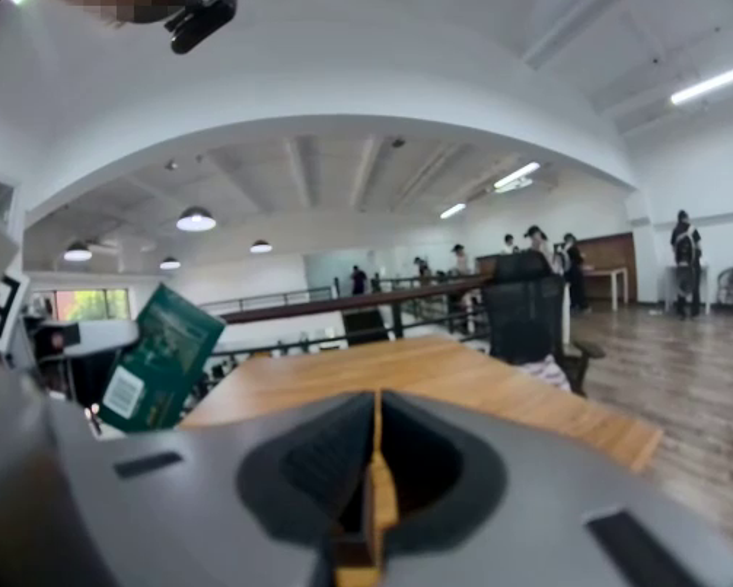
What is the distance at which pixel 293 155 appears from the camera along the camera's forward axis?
376.6cm

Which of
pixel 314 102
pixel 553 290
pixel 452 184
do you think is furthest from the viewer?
pixel 452 184

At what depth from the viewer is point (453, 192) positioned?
535.5cm

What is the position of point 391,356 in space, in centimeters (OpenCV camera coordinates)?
(10.1, 26.0, 88.5)

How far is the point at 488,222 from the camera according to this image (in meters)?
5.340

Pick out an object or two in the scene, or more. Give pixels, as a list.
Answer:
- packet [159, 357]

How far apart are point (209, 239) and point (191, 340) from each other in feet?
21.995

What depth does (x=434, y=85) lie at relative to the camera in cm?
127.1

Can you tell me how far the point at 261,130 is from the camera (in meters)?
1.196

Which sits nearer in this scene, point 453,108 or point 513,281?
point 513,281

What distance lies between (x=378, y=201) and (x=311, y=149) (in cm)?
249.1

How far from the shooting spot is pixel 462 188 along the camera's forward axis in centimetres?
507.4

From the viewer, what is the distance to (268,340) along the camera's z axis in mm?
6039

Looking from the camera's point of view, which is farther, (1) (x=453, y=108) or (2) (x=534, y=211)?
(2) (x=534, y=211)

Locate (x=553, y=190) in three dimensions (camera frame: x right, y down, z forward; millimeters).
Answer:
(4226, -2334, 3720)

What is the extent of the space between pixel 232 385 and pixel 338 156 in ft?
15.438

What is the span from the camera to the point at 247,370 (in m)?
0.861

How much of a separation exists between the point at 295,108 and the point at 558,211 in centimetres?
543.6
